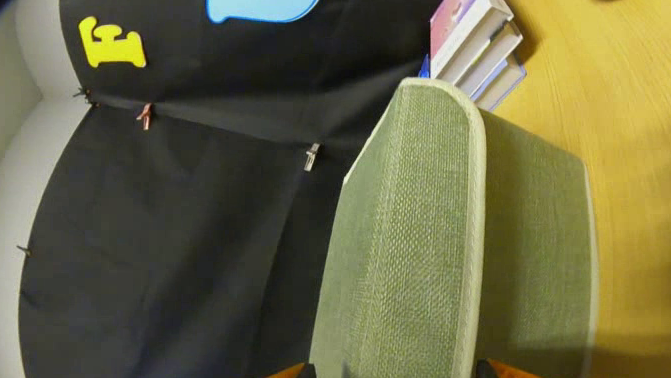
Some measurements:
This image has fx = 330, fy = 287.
**Who's closer to the camera, the spot at pixel (456, 80) or the spot at pixel (556, 356)? Answer in a sentence.**
Looking at the spot at pixel (456, 80) and the spot at pixel (556, 356), what sits nearer the lens is the spot at pixel (556, 356).

**Who's closer to the camera, the spot at pixel (280, 216) or the spot at pixel (616, 70)? Answer in a sentence.**
Looking at the spot at pixel (280, 216) and the spot at pixel (616, 70), what sits nearer the lens is the spot at pixel (616, 70).

**Who's closer to the camera, the spot at pixel (172, 307) or the spot at pixel (325, 14)? Answer in a sentence.**
Looking at the spot at pixel (172, 307) and the spot at pixel (325, 14), what sits nearer the lens is the spot at pixel (325, 14).

